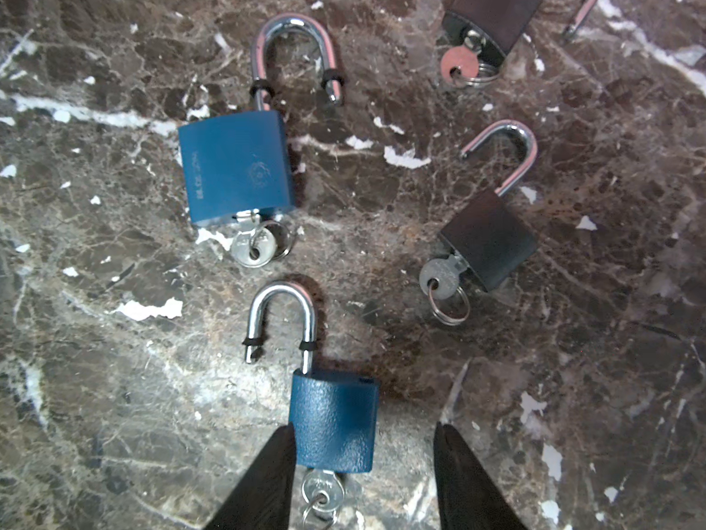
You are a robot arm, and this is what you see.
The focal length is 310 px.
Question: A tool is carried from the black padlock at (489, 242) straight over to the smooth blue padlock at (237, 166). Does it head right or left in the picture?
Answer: Left.

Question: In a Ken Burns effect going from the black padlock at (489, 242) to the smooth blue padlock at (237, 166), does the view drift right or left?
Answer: Left.

